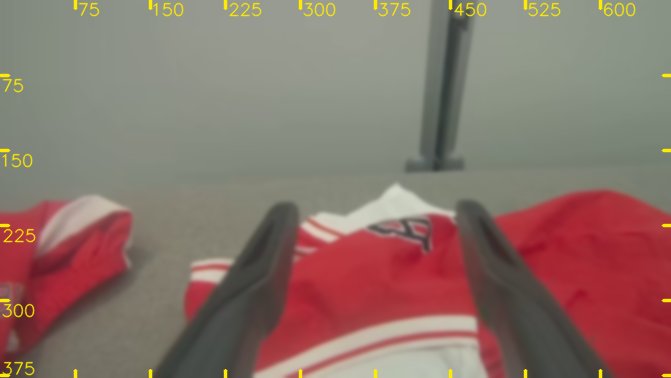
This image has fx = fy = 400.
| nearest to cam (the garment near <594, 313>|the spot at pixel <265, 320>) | the spot at pixel <265, 320> |
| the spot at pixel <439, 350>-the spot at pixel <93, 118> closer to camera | the spot at pixel <439, 350> |
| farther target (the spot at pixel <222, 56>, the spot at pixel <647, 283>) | the spot at pixel <222, 56> |
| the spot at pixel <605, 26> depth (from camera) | 61.1 centimeters |
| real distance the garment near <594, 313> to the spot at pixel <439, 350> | 11.2 centimeters |
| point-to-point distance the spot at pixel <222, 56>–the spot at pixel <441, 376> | 60.6 centimeters |
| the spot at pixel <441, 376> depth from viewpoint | 21.3 centimeters |
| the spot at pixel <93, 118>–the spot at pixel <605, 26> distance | 90.0 centimeters |
